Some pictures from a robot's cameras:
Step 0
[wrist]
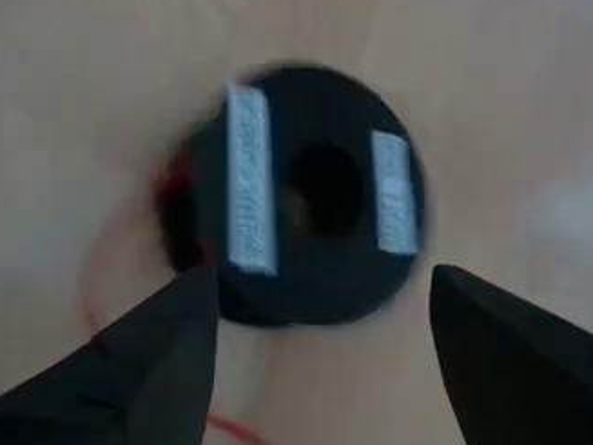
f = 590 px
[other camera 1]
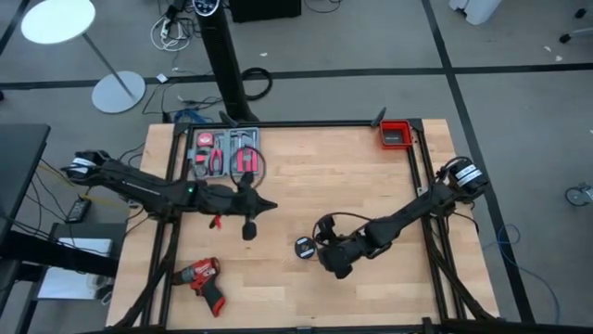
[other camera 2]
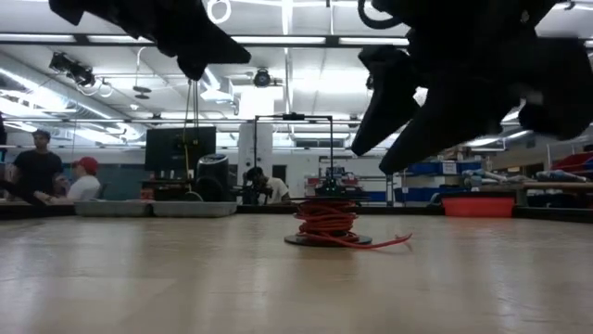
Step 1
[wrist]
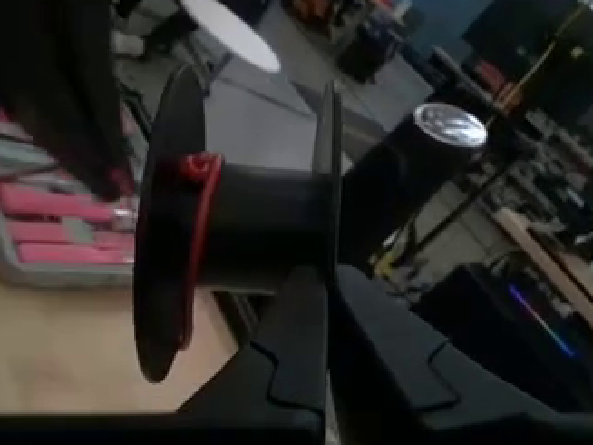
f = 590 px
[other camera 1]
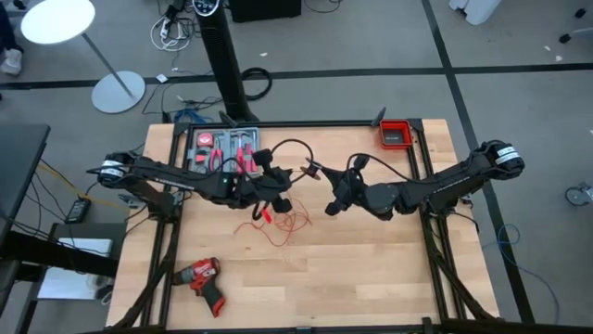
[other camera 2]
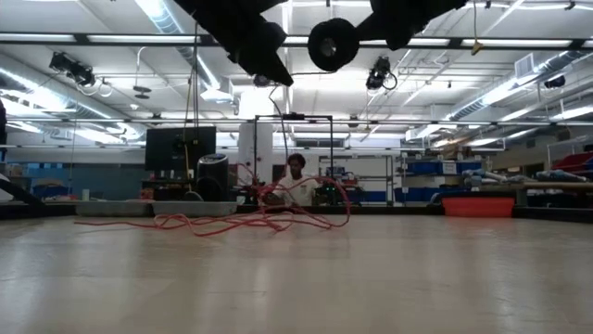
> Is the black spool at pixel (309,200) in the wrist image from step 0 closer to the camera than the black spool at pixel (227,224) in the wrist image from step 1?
no
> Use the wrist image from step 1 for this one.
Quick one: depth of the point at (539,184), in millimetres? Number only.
2734
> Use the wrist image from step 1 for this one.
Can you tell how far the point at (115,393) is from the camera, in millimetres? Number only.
406
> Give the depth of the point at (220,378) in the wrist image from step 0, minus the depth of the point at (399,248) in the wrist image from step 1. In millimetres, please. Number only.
-2547
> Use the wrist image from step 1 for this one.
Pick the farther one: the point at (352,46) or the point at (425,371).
point at (352,46)
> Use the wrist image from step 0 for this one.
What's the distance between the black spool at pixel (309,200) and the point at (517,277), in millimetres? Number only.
101
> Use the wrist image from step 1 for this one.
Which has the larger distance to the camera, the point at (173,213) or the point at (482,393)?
point at (173,213)
